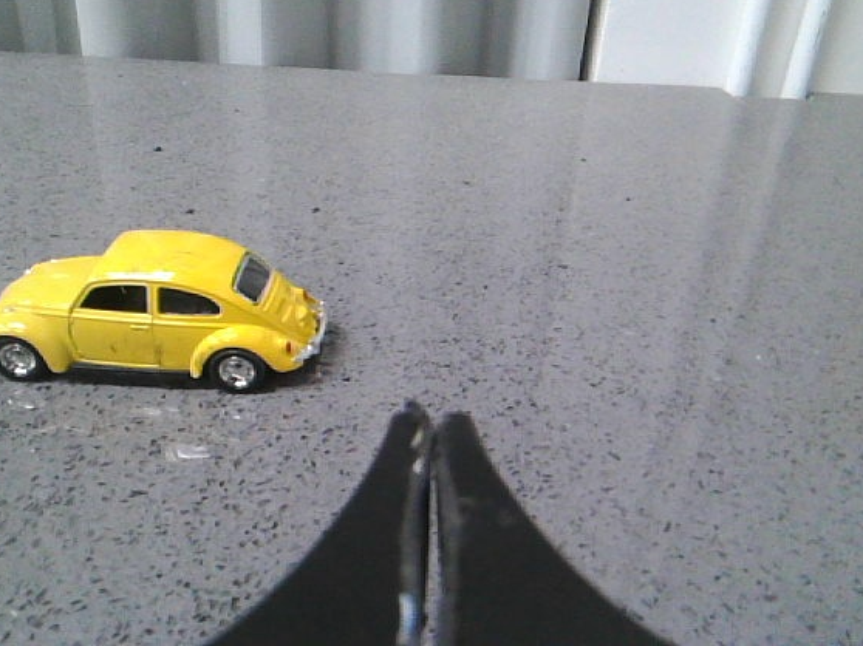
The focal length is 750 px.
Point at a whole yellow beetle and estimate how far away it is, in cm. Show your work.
Location: (155, 312)
Opposite edges: (149, 370), (156, 231)
Size in pixels = √((156 − 149)² + (370 − 231)²) = 139 px
Actual size ≈ 4.6 cm
Depth = focal length × actual size / size in pixels = 750 × 4.6 / 139 = 24.8 cm
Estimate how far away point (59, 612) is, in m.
0.17
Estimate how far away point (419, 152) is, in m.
0.46
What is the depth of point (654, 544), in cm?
20.0
